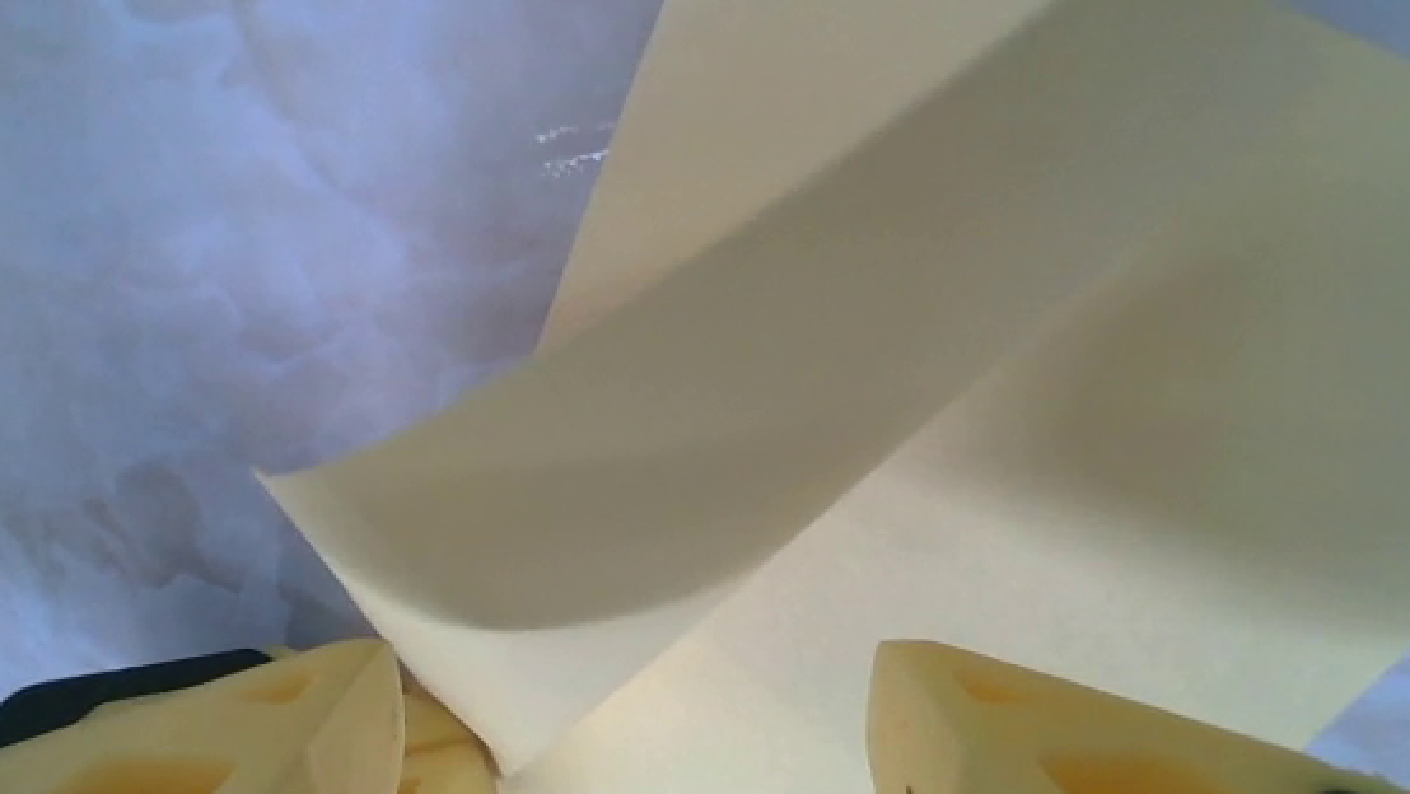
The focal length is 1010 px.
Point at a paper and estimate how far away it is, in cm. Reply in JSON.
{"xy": [810, 24], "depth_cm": 10.1}
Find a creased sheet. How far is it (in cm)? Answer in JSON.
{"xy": [1177, 507], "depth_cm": 9.8}
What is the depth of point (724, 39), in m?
0.106
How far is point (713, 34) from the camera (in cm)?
10.7
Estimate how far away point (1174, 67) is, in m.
0.087
